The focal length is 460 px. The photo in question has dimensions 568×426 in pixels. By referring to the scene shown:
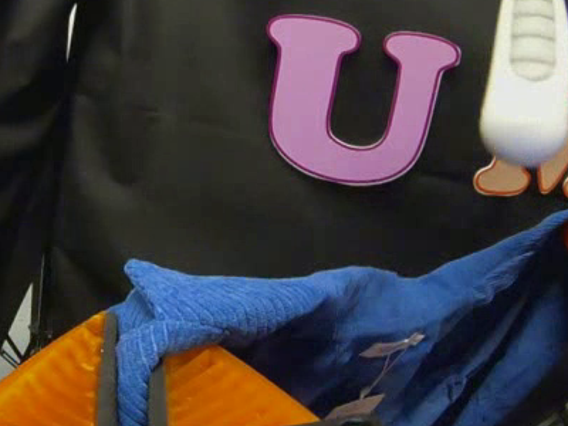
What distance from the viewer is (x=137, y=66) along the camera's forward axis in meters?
0.723

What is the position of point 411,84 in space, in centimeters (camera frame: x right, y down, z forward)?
(20.9, -21.1, 67.2)

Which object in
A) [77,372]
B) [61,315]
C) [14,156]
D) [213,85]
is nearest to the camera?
[77,372]

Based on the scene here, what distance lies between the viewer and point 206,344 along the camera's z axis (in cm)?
13.0

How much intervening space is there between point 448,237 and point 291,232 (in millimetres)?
269

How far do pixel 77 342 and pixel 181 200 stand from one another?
2.217 ft

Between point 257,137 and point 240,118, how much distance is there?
0.045 m

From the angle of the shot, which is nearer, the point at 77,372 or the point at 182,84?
the point at 77,372

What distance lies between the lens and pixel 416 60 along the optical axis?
0.656 meters

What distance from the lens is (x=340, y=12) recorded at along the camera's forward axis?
0.656m

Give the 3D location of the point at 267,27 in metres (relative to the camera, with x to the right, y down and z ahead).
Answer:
(-0.014, -0.334, 0.678)

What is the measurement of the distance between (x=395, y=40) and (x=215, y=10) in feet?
1.007

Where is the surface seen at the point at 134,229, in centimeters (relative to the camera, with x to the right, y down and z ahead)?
(-27.2, 3.9, 80.8)

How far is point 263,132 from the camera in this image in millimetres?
728

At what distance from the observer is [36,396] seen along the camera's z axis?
0.298 ft

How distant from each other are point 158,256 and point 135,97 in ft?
1.097

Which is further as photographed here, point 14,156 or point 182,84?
point 182,84

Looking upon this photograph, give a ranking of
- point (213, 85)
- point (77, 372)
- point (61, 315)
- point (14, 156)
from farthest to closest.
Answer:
point (61, 315) → point (213, 85) → point (14, 156) → point (77, 372)

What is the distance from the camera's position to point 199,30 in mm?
694

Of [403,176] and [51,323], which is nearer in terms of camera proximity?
[403,176]

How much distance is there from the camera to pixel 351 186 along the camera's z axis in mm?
738

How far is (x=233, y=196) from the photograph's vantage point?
0.765m

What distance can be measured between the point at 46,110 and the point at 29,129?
0.186 ft
